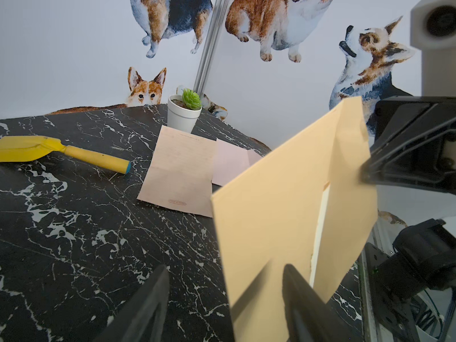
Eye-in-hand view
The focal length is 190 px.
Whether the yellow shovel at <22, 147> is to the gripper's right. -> No.
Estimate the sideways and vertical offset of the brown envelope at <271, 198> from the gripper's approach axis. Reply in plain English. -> Aligning the claw with the brown envelope at <271, 198> in the tool frame takes 0.020m to the right and 0.038m up.
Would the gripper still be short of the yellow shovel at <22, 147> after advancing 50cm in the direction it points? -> No.
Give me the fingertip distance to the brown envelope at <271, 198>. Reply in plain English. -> The brown envelope at <271, 198> sits 0.043m from the gripper's fingertips.
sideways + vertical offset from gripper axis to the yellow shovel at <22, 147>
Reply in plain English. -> In the gripper's own frame, pointing the fingers straight at the yellow shovel at <22, 147> calls for a shift of 0.314m to the left and 0.020m down.
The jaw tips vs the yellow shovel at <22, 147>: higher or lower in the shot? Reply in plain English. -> The jaw tips are lower in the shot.
